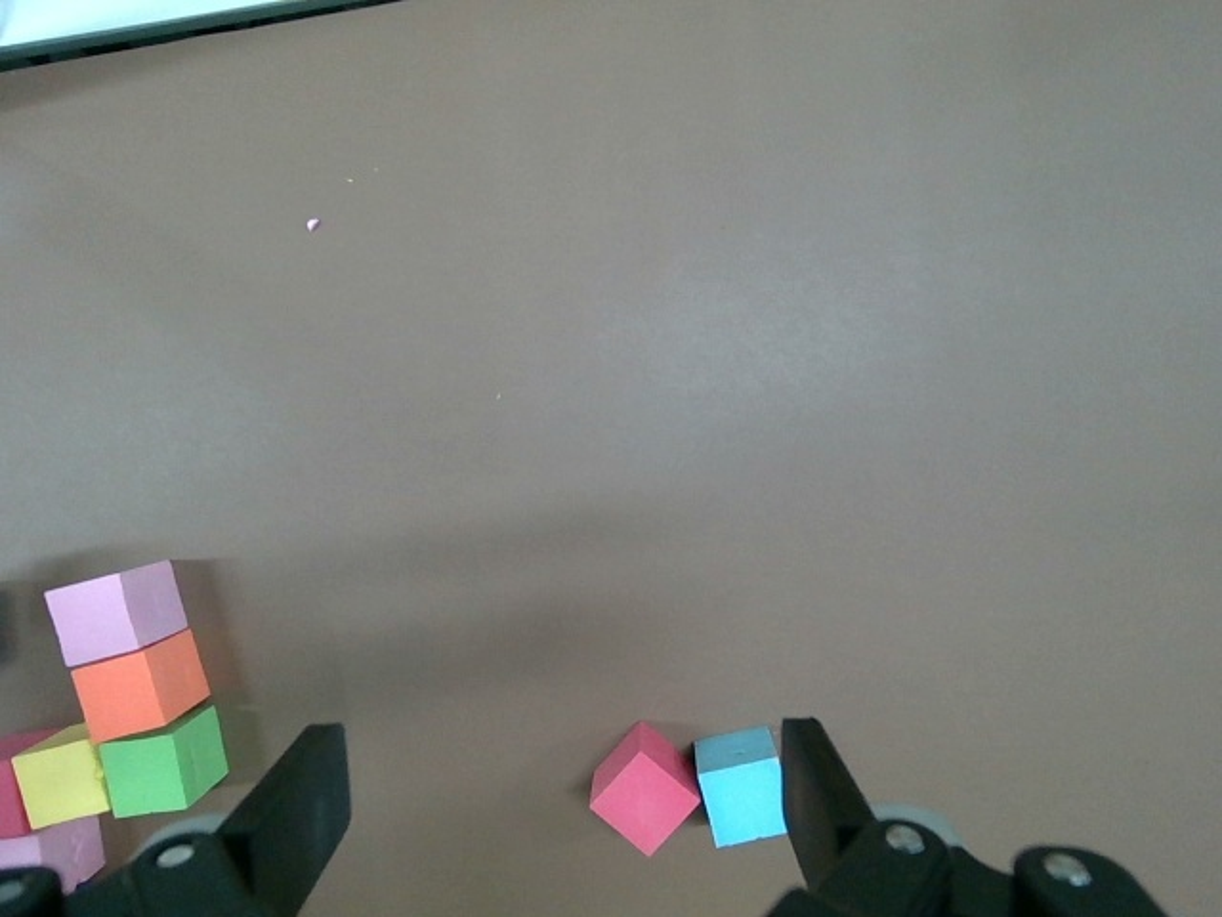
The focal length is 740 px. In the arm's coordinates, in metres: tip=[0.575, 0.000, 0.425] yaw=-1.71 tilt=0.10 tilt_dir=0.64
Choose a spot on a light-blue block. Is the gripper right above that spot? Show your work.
Light-blue block: pixel (736, 763)
Going straight down, the gripper lands at: (634, 511)
Offset right in the image ≈ 0.075 m
Offset up in the image ≈ -0.184 m
Image right, in the arm's axes = (cos(yaw), sin(yaw)) = (cos(-1.71), sin(-1.71)) = (-0.139, -0.990)
Image up, in the arm's axes = (-sin(yaw), cos(yaw)) = (0.990, -0.139)
Move = offset right × image right + offset up × image up = 0.075 × (-0.139, -0.990) + (-0.184) × (0.990, -0.139) = (-0.193, -0.049) m
Target = tip + move = (0.575, 0.000) + (-0.193, -0.049) = (0.382, -0.049) m
Distance to move = √((-0.193)² + (-0.049)²) = 0.199 m
Lined up (within 0.02 m)? 0.199 ≥ 0.02, so no
